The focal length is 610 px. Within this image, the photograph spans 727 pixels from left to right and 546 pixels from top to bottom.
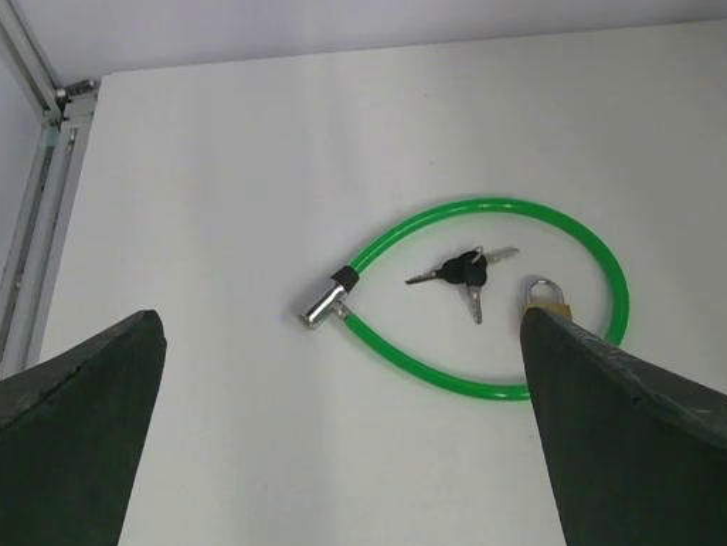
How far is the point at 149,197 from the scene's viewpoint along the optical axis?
56.2cm

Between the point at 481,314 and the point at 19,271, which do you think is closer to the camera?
the point at 481,314

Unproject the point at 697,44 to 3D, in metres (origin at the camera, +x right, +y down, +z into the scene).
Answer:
(0.369, -0.252, 0.665)

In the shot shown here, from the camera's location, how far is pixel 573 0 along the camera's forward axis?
654mm

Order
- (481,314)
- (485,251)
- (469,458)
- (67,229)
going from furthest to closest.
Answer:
(67,229) > (485,251) > (481,314) > (469,458)

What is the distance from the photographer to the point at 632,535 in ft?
0.307

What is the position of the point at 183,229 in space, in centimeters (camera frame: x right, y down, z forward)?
(-16.1, -4.0, 54.0)

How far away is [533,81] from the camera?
0.637 meters

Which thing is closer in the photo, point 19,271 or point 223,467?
point 223,467

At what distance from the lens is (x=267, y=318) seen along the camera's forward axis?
0.490 meters

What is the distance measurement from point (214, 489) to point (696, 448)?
0.392 meters

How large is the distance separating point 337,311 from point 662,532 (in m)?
0.401

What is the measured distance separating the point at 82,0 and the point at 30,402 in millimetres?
630

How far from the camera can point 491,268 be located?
20.15 inches

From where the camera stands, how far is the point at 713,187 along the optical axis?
0.553 meters

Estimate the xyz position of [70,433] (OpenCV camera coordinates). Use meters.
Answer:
(-0.048, 0.026, 0.098)

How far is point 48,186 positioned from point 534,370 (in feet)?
1.933

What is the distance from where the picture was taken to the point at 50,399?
0.300 ft

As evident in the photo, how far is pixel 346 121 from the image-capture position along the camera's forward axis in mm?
611

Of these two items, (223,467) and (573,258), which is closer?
(223,467)

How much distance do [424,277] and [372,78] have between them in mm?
256

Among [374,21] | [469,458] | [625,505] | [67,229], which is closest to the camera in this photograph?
[625,505]

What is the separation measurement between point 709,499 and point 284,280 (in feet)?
1.473
